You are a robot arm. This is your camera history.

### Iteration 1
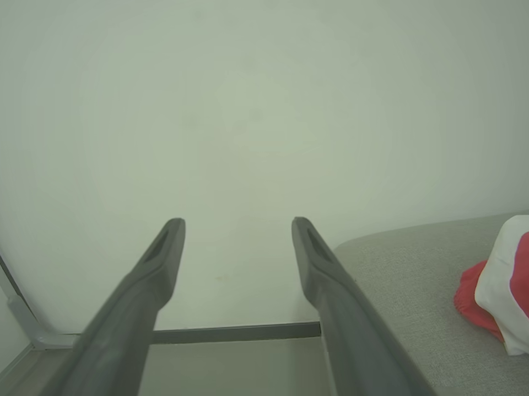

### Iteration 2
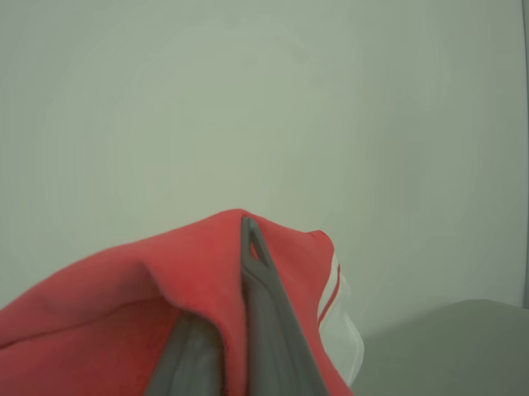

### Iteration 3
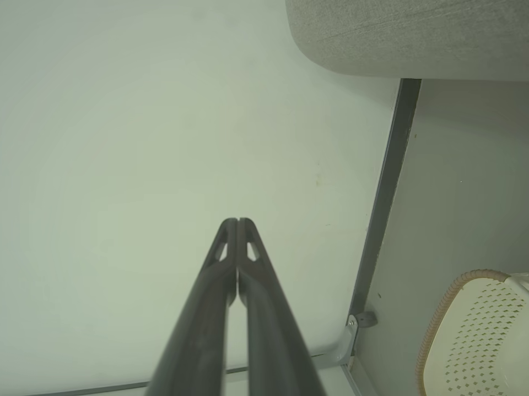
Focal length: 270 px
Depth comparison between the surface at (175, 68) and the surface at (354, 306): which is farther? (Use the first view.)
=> In terms of distance to the camera, between the surface at (175, 68) and the surface at (354, 306) the larger belongs to the surface at (175, 68).
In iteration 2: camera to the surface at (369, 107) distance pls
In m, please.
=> From where the picture was taken, the surface at (369, 107) is about 0.594 m away.
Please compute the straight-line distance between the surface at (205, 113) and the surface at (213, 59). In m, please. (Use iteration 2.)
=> distance from the surface at (205, 113) to the surface at (213, 59) is roughly 0.092 m
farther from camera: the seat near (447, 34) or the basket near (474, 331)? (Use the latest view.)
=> Ranking the seat near (447, 34) and the basket near (474, 331) by depth, the farther comes out as the basket.
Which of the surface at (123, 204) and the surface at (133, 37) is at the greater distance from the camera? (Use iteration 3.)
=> Seen from the camera, of the surface at (123, 204) and the surface at (133, 37) the further one is the surface at (123, 204).
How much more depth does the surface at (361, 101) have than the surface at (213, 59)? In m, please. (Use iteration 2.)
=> The depth of the surface at (361, 101) minus the depth of the surface at (213, 59) comes out to 0.103 m.
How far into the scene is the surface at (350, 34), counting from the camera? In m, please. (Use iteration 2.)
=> The distance from the camera to the surface at (350, 34) is 0.560 m.
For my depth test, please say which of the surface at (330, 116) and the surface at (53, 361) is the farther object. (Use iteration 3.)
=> From the camera's viewpoint, the farther of the surface at (330, 116) and the surface at (53, 361) is the surface at (53, 361).
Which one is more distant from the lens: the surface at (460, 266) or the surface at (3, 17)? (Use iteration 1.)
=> Between the surface at (460, 266) and the surface at (3, 17), the object deeper in the scene is the surface at (3, 17).
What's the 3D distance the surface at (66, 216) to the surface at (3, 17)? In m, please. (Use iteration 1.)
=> The estimated distance from the surface at (3, 17) to the surface at (66, 216) is 0.445 m.
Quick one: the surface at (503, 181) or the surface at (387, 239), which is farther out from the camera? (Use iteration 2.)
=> Of the two, the surface at (387, 239) and the surface at (503, 181), the farther is the surface at (503, 181).
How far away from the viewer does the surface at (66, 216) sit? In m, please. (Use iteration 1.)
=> Looking through the camera, the surface at (66, 216) is about 0.668 m away.
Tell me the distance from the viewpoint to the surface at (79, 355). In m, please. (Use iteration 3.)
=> The distance between the lens and the surface at (79, 355) is 0.716 m.
